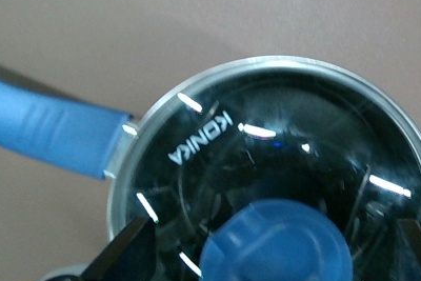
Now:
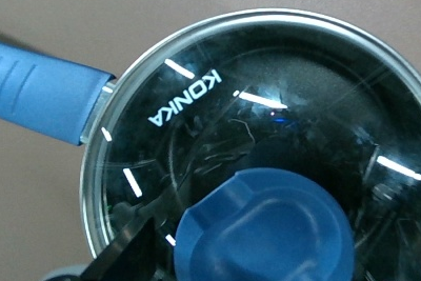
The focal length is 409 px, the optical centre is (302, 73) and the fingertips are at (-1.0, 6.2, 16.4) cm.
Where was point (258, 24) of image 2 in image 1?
[262, 71]
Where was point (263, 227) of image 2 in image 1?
[274, 250]
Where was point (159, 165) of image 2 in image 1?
[174, 192]
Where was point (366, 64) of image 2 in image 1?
[357, 96]
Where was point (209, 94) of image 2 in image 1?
[222, 134]
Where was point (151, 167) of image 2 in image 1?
[166, 194]
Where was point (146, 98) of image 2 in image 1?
[165, 137]
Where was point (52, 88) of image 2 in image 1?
[80, 131]
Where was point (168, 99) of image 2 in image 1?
[185, 137]
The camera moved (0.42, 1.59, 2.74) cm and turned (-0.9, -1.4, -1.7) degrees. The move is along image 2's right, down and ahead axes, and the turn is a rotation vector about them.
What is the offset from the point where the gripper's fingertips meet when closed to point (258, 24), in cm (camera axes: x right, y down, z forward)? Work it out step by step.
Same point in image 1: (262, 71)
Lens distortion: small
Corrected for the turn = (262, 71) rotated by (0.9, 1.4, 1.7) degrees = (272, 64)
Disparity in y = 64 - 24 = 40 px
Pixels from centre = 64 - 73 = -9 px
Depth = (focal length * move down - pixels from centre * move ahead) / disparity = (409 * 1.59 - (-9) * 2.74) / 40 = (650.31 - (-24.66)) / 40 = 674.97 / 40 = 16.9 cm
Right of the camera = (x - centre x) * depth / focal length = (258 - 302) * 16.9 / 409 = -1.8 cm
Down from the camera = (y - centre y) * depth / focal length = (24 - 73) * 16.9 / 409 = -2.0 cm
From the fingertips = (right, down, depth) - fingertips = (-1.8, -2.0, 16.9) - (-1.0, 6.2, 16.4) = (-0.8, -8.2, 0.5) cm
Would closing now pinch that exact spot? no
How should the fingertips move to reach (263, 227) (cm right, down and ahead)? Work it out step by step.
Same point in image 1: (274, 250)
Lens distortion: small
Corrected for the turn = (274, 250) rotated by (0.9, 1.4, 1.7) degrees = (279, 241)
Disparity in x = 279 - 263 = 16 px
Pixels from centre = 279 - 302 = -23 px
Depth = (focal length * move right - pixels from centre * move ahead) / disparity = (409 * 0.42 - (-23) * 2.74) / 16 = (171.78 - (-63.02)) / 16 = 234.8 / 16 = 14.7 cm
Right of the camera = (x - centre x) * depth / focal length = (263 - 302) * 14.7 / 409 = -1.4 cm
Down from the camera = (y - centre y) * depth / focal length = (227 - 73) * 14.7 / 409 = 5.5 cm
From the fingertips = (right, down, depth) - fingertips = (-1.4, 5.5, 14.7) - (-1.0, 6.2, 16.4) = (-0.4, -0.7, -1.7) cm
Would closing now pinch that exact spot? yes
